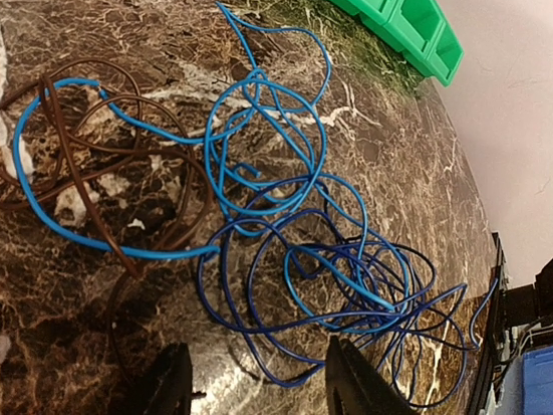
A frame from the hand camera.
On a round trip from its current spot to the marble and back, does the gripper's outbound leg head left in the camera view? yes
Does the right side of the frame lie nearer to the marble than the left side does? no
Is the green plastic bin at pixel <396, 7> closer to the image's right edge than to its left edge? yes
